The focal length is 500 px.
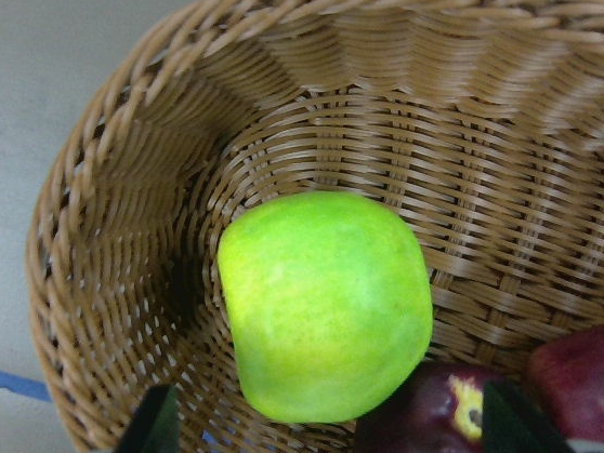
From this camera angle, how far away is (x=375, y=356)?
0.170m

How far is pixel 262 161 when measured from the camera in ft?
0.714

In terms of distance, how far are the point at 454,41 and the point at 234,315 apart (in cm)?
12.6

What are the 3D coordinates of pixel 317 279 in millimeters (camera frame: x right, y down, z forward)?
(5, 17, 165)

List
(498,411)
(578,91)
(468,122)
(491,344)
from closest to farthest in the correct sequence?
(498,411) < (578,91) < (468,122) < (491,344)

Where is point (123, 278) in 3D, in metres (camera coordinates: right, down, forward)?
(-0.072, 0.021, 0.202)

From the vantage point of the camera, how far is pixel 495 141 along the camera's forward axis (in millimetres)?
225

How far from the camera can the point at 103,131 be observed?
16.0 centimetres

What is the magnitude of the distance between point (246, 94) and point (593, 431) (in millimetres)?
183

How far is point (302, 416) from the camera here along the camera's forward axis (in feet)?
0.595

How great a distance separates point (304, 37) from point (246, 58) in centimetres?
2.2

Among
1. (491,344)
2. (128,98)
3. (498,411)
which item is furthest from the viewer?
(491,344)

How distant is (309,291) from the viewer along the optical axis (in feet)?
0.540

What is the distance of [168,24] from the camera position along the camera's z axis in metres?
0.154

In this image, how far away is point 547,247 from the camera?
0.234 metres

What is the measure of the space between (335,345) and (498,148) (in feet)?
0.412

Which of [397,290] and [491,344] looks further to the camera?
[491,344]

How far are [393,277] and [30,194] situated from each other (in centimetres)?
17.6

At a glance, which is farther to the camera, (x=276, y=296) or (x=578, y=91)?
(x=578, y=91)

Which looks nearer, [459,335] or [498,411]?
[498,411]

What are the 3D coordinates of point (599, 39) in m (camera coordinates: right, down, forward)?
(0.097, -0.061, 0.162)

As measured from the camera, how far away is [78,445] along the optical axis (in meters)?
0.188
